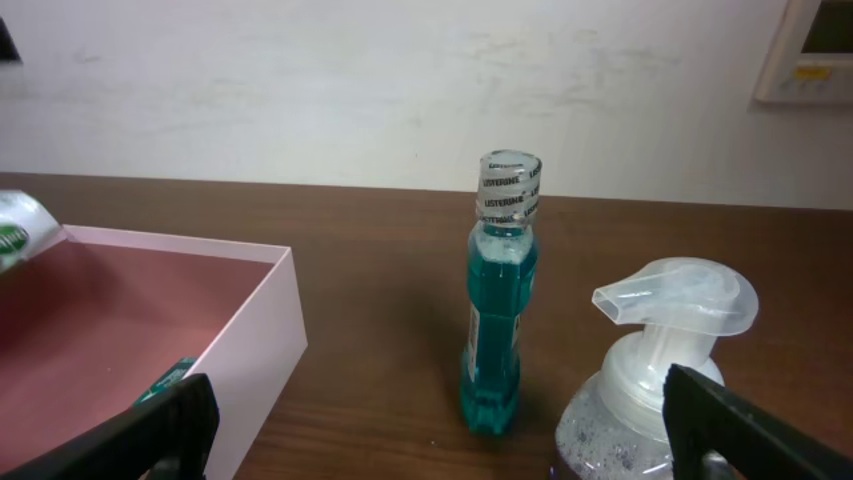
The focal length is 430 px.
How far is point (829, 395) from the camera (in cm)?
31.0
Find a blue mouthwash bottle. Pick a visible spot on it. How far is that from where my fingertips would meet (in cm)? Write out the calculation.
Where the fingertips would meet: at (421, 397), depth ≈ 9.5 cm
Blue mouthwash bottle: at (501, 240), depth ≈ 21.7 cm
Ahead = object depth − fingertip depth = 21.7 − 9.5 = 12.2 cm
Right of the fingertips ≈ 4.0 cm
Down from the fingertips ≈ -3.4 cm
Total distance = √(ahead² + right² + down²) = √(12.2² + 4.0² + (-3.4)²) = 13.3 cm
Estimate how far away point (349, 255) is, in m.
0.47
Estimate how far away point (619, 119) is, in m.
0.55
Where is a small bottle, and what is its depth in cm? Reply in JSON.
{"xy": [688, 298], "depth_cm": 13.8}
